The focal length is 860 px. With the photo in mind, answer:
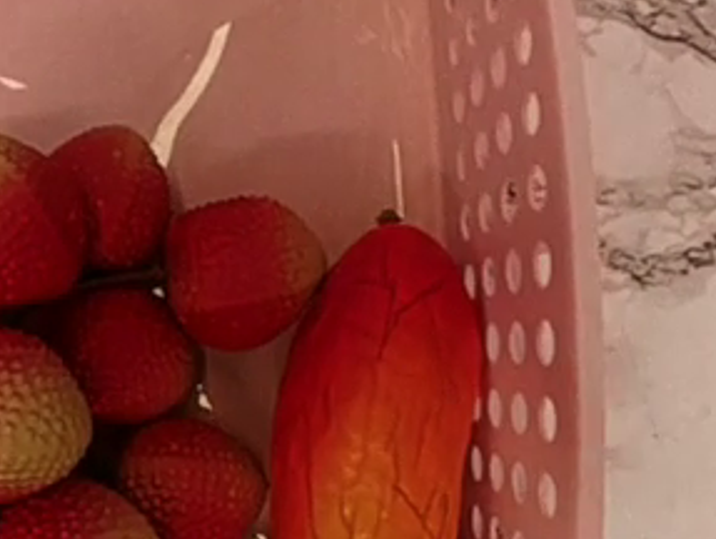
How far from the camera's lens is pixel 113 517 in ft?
0.538

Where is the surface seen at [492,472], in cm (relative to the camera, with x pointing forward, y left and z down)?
(19.7, -3.2, 4.7)

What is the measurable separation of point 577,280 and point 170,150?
0.121m

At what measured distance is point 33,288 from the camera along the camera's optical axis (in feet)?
0.532

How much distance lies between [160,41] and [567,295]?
0.135 meters

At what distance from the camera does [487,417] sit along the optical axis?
19.9 cm

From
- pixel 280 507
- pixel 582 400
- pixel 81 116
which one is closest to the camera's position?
pixel 582 400

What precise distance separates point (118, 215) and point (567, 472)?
11.1 centimetres

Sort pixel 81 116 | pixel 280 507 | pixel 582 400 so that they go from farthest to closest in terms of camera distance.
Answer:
pixel 81 116
pixel 280 507
pixel 582 400

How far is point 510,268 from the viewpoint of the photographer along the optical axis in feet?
0.604

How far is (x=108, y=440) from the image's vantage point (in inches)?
7.50

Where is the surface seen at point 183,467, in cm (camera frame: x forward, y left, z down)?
(18.5, 3.9, 4.4)

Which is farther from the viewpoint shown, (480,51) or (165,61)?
(165,61)

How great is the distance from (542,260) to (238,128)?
0.321 ft

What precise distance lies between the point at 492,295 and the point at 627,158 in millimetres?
80

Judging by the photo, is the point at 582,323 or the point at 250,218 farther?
the point at 250,218

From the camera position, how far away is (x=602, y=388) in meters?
0.152

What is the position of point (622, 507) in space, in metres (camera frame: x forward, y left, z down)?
(0.237, -0.078, 0.067)

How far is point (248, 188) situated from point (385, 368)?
72 millimetres

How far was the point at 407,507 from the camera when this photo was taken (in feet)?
0.580

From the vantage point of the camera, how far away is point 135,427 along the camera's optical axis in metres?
0.193

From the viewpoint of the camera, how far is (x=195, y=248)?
18.8cm

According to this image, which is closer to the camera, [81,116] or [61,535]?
[61,535]
